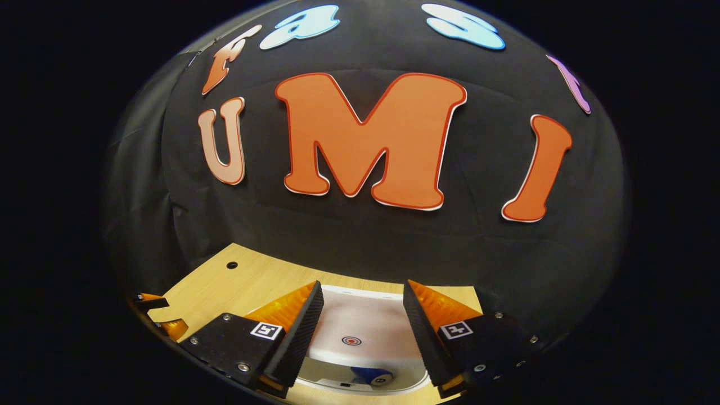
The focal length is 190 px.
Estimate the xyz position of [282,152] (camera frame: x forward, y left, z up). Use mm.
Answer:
(349, 173, 134)

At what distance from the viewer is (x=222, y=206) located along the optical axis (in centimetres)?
55.2

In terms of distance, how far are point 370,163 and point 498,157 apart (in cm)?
25.0

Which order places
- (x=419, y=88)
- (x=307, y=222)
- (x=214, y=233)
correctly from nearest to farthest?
(x=419, y=88) < (x=307, y=222) < (x=214, y=233)

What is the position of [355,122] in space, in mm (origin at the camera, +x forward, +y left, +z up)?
(279, 10, 164)

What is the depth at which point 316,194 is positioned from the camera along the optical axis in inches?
15.30

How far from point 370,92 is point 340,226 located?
0.339 meters

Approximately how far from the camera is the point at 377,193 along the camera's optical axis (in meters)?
0.350

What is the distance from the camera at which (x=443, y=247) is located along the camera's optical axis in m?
0.407

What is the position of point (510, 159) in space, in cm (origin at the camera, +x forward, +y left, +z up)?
(24.5, -28.8, 10.4)

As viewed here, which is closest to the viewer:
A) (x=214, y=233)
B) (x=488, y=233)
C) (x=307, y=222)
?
(x=488, y=233)

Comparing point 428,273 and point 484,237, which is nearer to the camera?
point 484,237

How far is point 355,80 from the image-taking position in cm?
23.5

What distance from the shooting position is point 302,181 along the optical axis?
1.235 feet

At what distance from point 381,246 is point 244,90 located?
0.568m

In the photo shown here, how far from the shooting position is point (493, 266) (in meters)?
0.418

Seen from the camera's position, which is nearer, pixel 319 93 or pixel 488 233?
pixel 319 93

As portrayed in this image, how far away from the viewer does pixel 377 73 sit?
8.69 inches

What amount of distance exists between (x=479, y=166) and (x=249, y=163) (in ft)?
1.719

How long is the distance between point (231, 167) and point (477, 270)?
819 mm

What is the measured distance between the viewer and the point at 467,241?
0.383 meters

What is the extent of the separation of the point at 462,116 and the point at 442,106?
0.041 metres
